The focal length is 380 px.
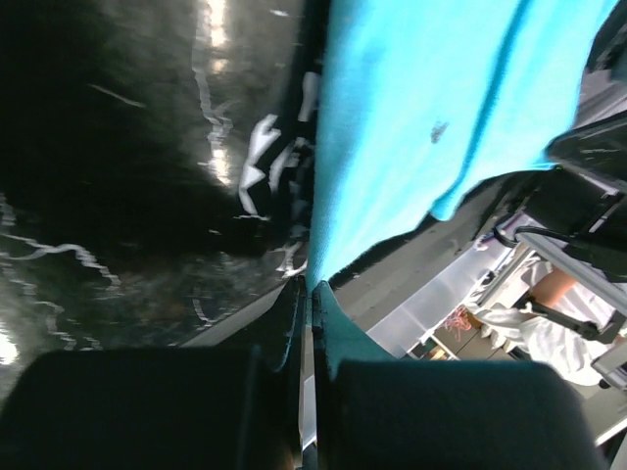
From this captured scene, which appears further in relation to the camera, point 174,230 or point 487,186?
point 487,186

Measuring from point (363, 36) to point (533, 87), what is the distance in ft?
0.423

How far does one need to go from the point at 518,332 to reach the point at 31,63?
1661 mm

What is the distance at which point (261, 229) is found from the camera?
13.1 centimetres

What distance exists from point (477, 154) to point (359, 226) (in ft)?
0.282

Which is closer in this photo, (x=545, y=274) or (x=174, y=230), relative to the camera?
(x=174, y=230)

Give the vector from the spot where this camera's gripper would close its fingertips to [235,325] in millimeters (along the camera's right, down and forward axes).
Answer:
(-33, 19, 17)

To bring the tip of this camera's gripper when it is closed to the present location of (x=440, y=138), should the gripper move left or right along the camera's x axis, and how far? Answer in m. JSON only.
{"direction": "right", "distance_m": 0.054}

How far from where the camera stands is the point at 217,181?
0.102m

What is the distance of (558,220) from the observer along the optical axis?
38.4 cm

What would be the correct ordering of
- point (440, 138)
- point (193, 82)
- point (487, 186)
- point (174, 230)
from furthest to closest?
1. point (487, 186)
2. point (440, 138)
3. point (174, 230)
4. point (193, 82)

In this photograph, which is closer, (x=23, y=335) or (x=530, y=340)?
(x=23, y=335)

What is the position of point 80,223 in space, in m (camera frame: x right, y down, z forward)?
(-0.051, -0.003, 0.082)

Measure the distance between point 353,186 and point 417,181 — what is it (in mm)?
55

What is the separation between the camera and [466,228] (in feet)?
1.165

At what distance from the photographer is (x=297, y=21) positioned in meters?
0.086

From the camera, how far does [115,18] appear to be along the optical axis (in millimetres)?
62

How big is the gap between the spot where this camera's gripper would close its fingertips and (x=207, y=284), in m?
0.040

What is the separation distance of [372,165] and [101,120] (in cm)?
8.3

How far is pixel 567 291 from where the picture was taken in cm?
128.4

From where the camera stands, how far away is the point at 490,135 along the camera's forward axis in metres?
0.185

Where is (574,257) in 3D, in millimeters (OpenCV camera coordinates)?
(261, 19, 380)

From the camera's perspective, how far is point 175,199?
0.096 metres

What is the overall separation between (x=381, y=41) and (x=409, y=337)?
0.567 meters

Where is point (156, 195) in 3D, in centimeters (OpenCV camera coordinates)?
(-3.8, -1.0, 9.1)

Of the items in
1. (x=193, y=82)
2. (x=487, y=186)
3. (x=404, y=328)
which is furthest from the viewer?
(x=404, y=328)

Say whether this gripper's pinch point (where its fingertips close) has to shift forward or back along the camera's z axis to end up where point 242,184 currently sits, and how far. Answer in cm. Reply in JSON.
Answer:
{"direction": "back", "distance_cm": 4.0}
